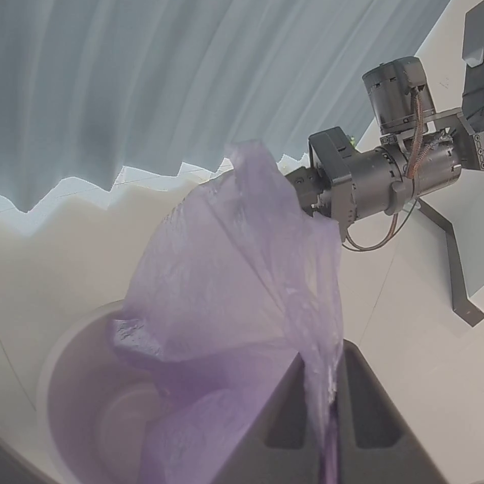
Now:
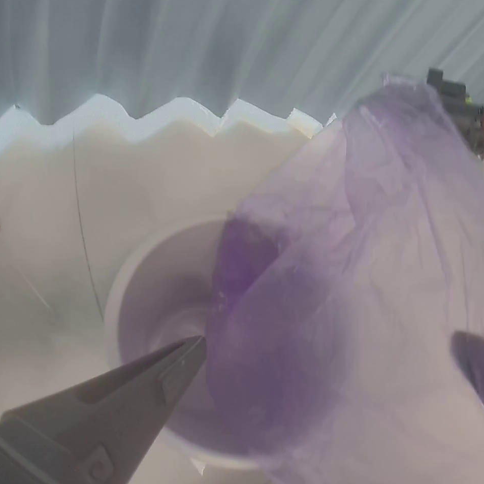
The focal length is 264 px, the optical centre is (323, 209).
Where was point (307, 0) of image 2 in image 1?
[172, 56]
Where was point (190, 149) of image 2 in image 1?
[84, 230]
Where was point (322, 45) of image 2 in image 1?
[196, 97]
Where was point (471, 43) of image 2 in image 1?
[343, 62]
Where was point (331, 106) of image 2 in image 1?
[220, 151]
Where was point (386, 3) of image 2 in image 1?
[251, 43]
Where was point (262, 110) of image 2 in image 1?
[150, 172]
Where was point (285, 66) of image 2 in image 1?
[163, 124]
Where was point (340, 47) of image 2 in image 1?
[215, 94]
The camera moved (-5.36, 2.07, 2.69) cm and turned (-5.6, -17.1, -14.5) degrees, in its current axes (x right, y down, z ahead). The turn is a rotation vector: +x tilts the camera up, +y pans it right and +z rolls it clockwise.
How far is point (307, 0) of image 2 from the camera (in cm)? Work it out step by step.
Same point in image 1: (172, 56)
Lens distortion: too large to triangulate
Depth: about 55.8 cm
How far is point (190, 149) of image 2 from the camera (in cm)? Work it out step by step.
Same point in image 1: (84, 230)
Lens distortion: too large to triangulate
Depth: about 59.5 cm
